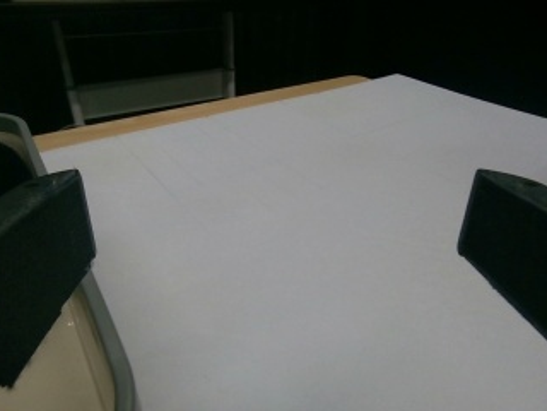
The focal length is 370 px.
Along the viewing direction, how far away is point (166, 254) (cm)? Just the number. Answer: 26.0
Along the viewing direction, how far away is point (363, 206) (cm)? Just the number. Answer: 32.7
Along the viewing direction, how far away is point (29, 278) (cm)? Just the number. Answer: 6.1
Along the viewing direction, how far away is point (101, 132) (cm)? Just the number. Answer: 46.6
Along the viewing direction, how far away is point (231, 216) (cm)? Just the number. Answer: 30.4
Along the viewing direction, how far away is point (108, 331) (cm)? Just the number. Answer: 10.4
